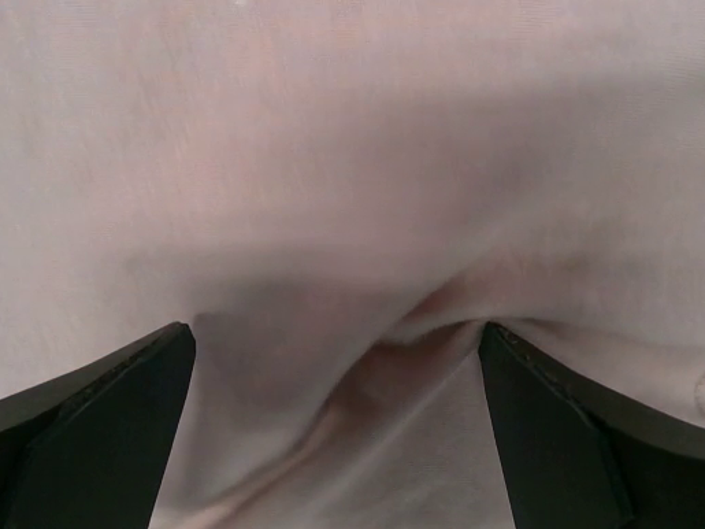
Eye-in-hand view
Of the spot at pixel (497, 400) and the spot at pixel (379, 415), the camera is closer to the spot at pixel (497, 400).
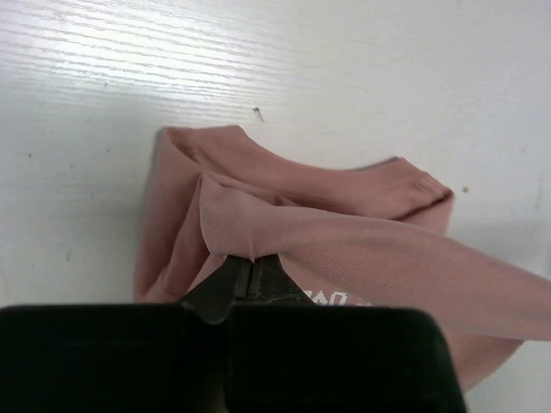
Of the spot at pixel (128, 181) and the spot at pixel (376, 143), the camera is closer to the spot at pixel (128, 181).
